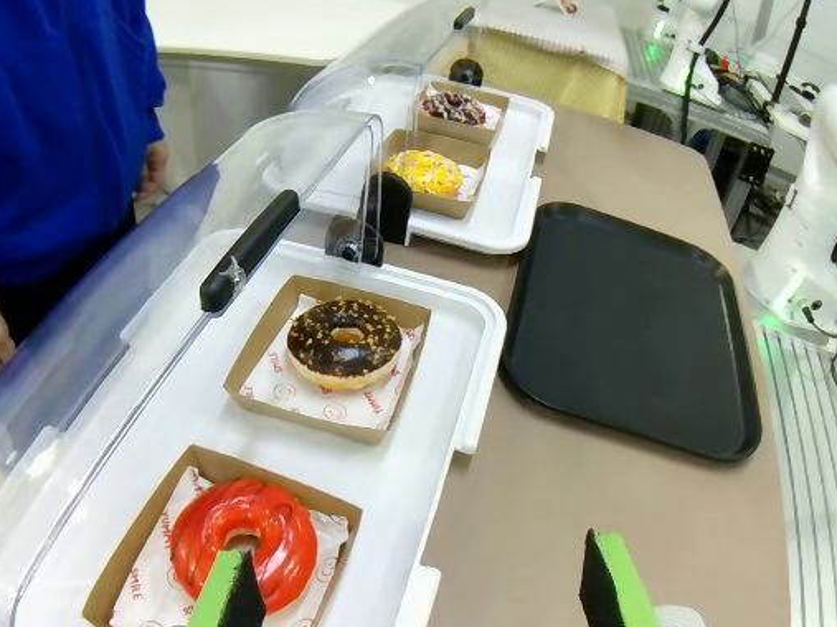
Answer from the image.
When the chocolate donut at (x=344, y=345) and the black tray at (x=626, y=337) are compared by camera distance, the farther is the black tray.
The width of the chocolate donut at (x=344, y=345) is 4 inches.
In camera coordinates, the red-iced donut at (x=251, y=507) has a depth of 14 inches.
